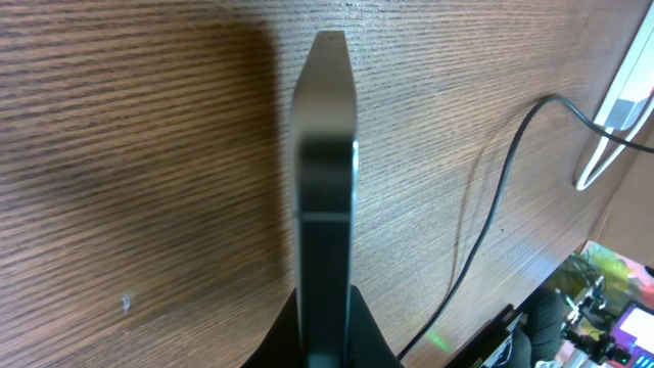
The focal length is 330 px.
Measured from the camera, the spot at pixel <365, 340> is 2.5 in away.
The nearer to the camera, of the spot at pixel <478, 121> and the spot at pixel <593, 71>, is the spot at pixel <478, 121>.
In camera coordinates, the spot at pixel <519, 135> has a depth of 8.9 in.
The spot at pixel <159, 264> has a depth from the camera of 4.2 in.
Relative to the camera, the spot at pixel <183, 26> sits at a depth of 3.2 in.
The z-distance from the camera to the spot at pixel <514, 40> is 7.0 in.
